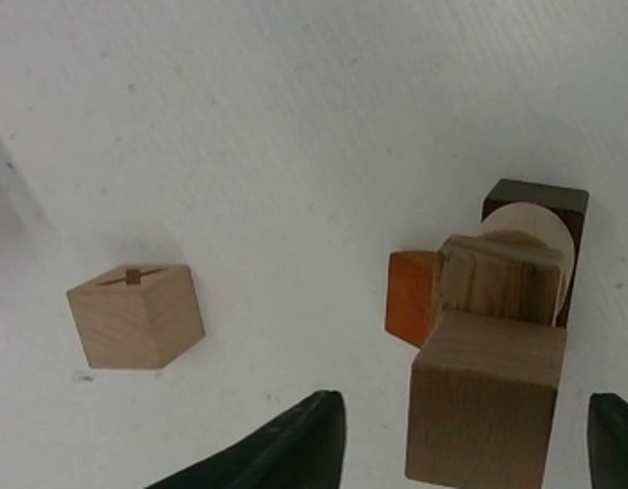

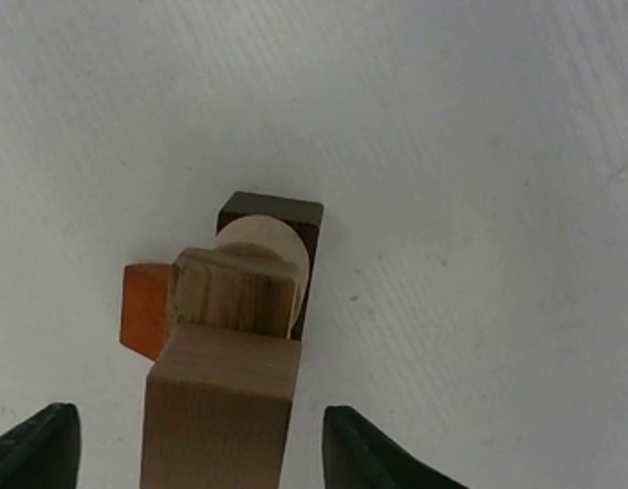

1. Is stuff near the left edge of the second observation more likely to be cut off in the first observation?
no
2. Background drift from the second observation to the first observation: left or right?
right
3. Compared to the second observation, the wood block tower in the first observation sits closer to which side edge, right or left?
right
